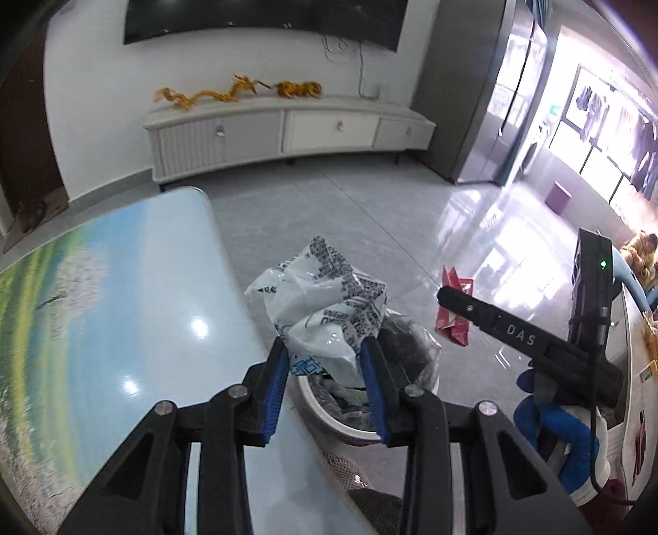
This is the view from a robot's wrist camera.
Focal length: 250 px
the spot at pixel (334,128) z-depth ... 46.4 in
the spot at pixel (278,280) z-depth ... 4.9 in
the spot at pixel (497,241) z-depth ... 50.0 in
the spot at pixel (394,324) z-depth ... 16.5 in
